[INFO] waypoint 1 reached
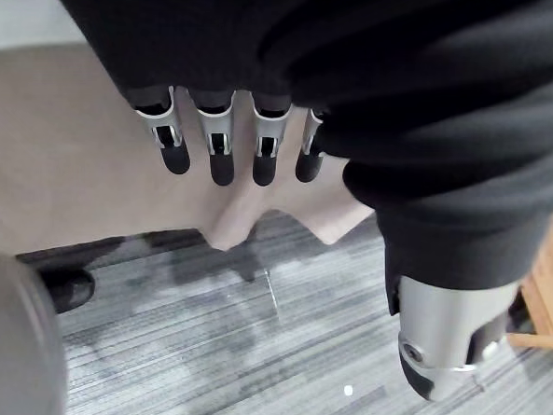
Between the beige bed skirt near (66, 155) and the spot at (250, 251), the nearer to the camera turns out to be the beige bed skirt near (66, 155).
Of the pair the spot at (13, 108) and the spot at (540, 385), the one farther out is the spot at (540, 385).
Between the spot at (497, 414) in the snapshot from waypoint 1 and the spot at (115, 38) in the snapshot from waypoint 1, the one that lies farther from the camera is the spot at (497, 414) in the snapshot from waypoint 1.
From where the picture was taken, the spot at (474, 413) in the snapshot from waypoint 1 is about 72 cm away.
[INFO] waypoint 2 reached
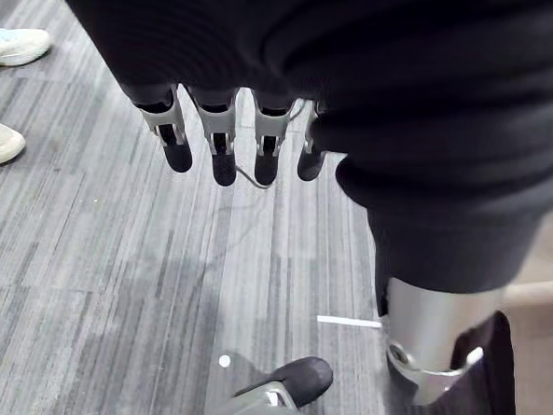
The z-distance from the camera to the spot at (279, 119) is 15 cm.
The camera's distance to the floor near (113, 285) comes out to 61 cm.
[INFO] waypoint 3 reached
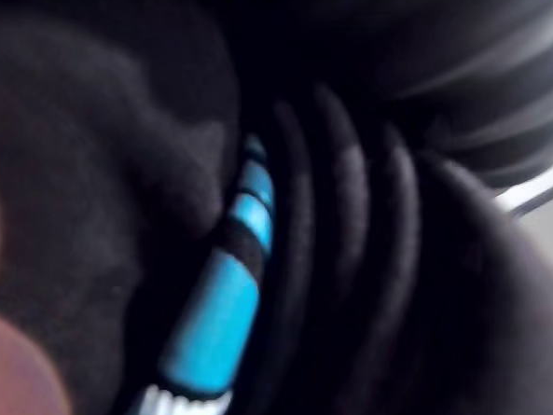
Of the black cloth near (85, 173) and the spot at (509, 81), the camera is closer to the black cloth near (85, 173).
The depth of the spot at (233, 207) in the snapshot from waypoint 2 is 70 cm.
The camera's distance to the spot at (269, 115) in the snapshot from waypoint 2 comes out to 15 cm.
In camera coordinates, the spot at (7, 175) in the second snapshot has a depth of 71 cm.
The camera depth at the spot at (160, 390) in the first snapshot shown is 49 cm.
